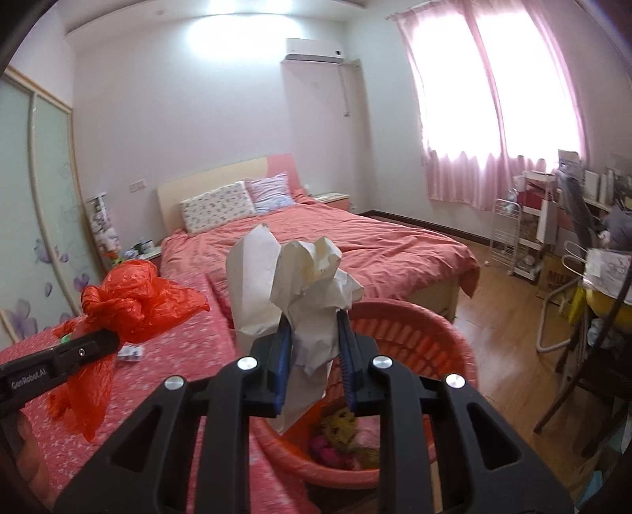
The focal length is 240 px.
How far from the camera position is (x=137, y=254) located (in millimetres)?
1831

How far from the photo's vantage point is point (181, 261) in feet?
4.772

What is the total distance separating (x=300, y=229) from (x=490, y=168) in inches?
69.06

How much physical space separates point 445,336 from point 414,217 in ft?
8.924

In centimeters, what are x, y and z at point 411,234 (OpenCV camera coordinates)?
(50.8, -13.1, 121.1)

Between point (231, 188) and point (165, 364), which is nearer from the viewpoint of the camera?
point (165, 364)

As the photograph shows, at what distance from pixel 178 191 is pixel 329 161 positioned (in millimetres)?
1786

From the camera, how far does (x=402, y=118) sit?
2.328m

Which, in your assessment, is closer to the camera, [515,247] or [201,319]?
[201,319]

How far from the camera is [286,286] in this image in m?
0.105

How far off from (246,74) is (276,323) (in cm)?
291.5

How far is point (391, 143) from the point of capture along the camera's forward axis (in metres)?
2.619

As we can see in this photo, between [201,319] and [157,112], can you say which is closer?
[201,319]

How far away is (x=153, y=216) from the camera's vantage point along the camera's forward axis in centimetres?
202.4

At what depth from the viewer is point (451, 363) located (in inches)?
10.01

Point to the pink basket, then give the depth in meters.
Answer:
[426,344], 0.315 meters

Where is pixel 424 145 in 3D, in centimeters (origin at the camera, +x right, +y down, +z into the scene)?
(115.3, -119.1, 217.0)

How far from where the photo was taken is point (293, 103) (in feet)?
7.857
